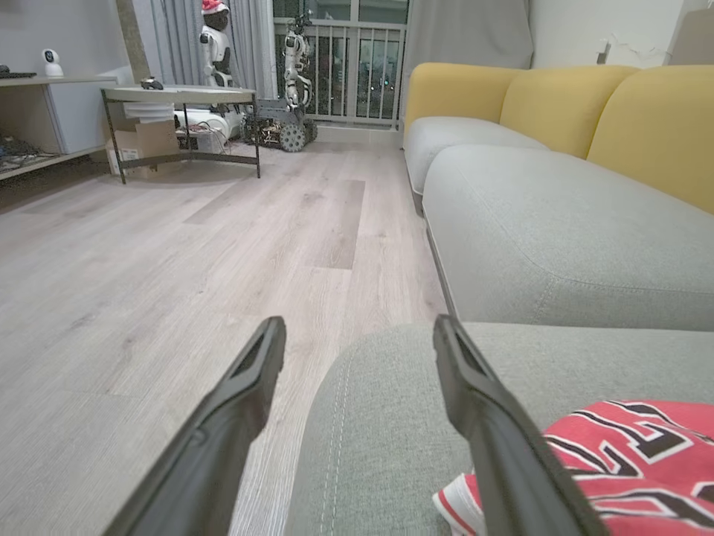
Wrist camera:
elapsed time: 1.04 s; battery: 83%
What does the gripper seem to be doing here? It seems to be getting ready to pick up the red garment from the sofa.
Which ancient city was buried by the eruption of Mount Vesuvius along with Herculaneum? Pompeii
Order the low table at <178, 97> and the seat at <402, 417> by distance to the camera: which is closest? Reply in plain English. In the depth comparison of the low table at <178, 97> and the seat at <402, 417>, the closer one is the seat.
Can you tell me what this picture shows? A gripper's two dark fingers reach over a grey and yellow sofa with a red garment on it, in a room with a light wood floor, a low table and robots near the window.
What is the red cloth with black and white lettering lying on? The grey sofa seat
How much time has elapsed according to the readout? 1.04 s
